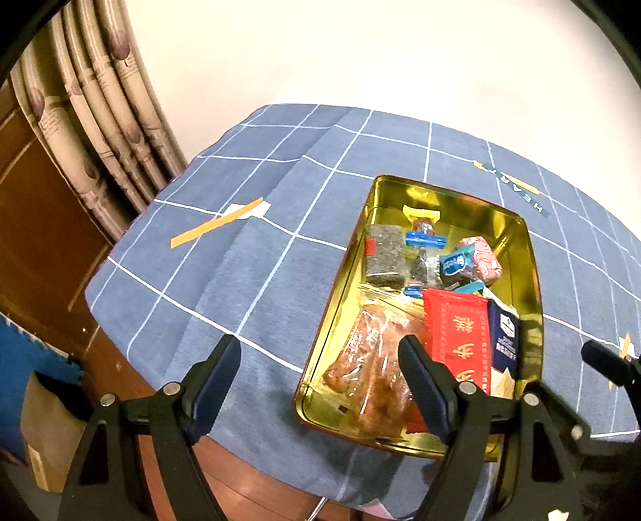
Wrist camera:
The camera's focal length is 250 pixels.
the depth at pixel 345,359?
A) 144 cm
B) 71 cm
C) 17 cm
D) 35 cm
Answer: C) 17 cm
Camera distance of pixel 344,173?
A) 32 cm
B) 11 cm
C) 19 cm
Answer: A) 32 cm
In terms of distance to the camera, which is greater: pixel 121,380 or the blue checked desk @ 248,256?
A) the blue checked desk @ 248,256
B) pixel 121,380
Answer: B) pixel 121,380
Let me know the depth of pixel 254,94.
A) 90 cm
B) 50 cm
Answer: B) 50 cm
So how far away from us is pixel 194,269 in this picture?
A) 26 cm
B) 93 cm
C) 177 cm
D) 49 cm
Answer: A) 26 cm
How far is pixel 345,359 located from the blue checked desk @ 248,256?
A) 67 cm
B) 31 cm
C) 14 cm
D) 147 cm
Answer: C) 14 cm
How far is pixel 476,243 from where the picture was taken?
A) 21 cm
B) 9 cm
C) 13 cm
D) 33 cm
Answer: A) 21 cm
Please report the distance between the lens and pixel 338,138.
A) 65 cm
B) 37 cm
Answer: B) 37 cm
